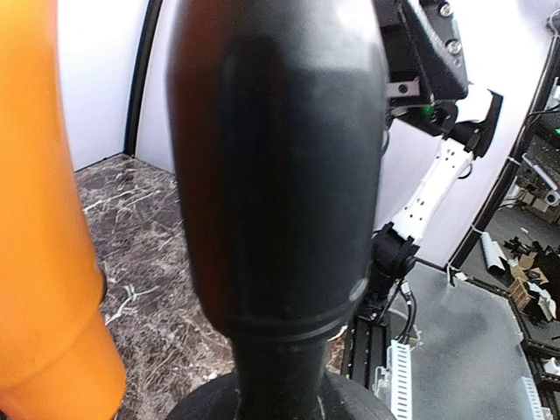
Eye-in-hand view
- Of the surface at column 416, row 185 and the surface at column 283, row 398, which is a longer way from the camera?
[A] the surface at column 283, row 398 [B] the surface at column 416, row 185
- B
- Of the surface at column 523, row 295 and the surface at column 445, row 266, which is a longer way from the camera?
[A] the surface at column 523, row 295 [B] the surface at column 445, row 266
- A
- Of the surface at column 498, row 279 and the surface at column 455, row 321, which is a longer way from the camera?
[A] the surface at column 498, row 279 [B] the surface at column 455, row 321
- A
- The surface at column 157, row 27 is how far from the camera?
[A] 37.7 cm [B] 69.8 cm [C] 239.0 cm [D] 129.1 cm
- B
